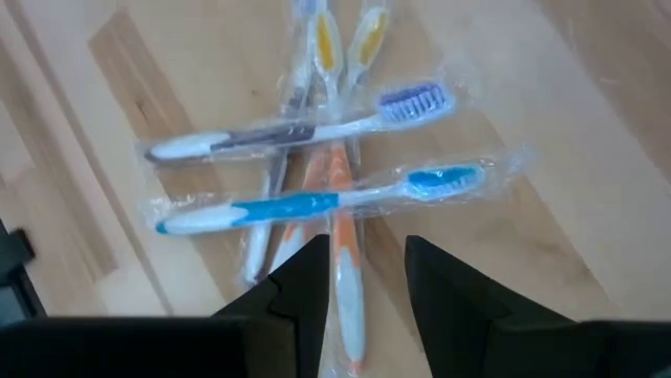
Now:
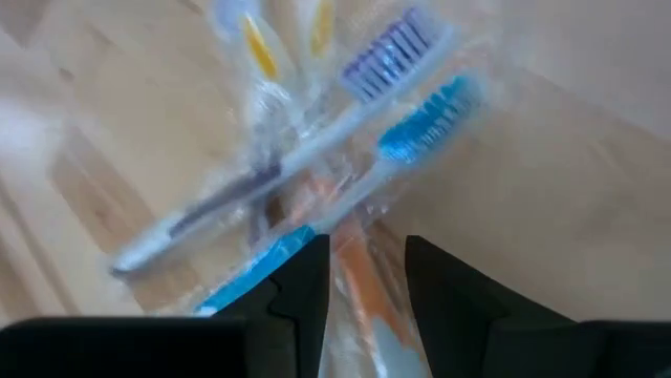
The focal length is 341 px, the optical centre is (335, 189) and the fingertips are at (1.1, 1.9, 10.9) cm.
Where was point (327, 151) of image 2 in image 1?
[349, 137]
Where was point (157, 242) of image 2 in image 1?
[198, 150]
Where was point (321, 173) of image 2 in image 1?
[338, 148]
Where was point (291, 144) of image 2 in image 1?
[324, 119]
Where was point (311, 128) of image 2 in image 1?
[342, 114]
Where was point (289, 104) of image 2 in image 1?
[331, 88]
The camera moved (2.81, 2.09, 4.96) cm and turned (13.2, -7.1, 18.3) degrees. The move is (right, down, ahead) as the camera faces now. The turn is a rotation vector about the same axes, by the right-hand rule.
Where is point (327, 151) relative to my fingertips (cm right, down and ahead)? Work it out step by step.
In image 1: (349, 137)
Lens distortion: small
Without the rotation = (349, 137) rotated by (-13.2, 7.1, -18.3) degrees = (386, 206)
Parallax in x = 386 - 327 = 59 px
Pixels from centre = 386 - 335 = 51 px
Depth = (focal length * move right - pixels from centre * move ahead) / parallax = (341 * 2.81 - 51 * 4.96) / 59 = (958.21 - 252.96) / 59 = 705.25 / 59 = 12.0 cm
Right of the camera = (x - centre x) * depth / focal length = (327 - 335) * 12.0 / 341 = -0.3 cm
Down from the camera = (y - centre y) * depth / focal length = (151 - 189) * 12.0 / 341 = -1.3 cm
From the fingertips = (right, down, depth) - fingertips = (-0.3, -1.3, 12.0) - (1.1, 1.9, 10.9) = (-1.4, -3.2, 1.1) cm
If I closed now, would that point be between the fingertips? no
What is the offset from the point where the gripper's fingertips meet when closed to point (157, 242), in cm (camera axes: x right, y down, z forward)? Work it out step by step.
In image 1: (198, 150)
Lens distortion: small
Without the rotation = (198, 150) rotated by (-13.2, 7.1, -18.3) degrees = (250, 265)
Parallax in x = 250 - 157 = 93 px
Pixels from centre = 250 - 335 = -85 px
Depth = (focal length * move right - pixels from centre * move ahead) / parallax = (341 * 2.81 - (-85) * 4.96) / 93 = (958.21 - (-421.6)) / 93 = 1379.81 / 93 = 14.8 cm
Right of the camera = (x - centre x) * depth / focal length = (157 - 335) * 14.8 / 341 = -7.7 cm
Down from the camera = (y - centre y) * depth / focal length = (242 - 189) * 14.8 / 341 = 2.3 cm
From the fingertips = (right, down, depth) - fingertips = (-7.7, 2.3, 14.8) - (1.1, 1.9, 10.9) = (-8.8, 0.4, 3.9) cm
If I closed now, would that point be between the fingertips? no
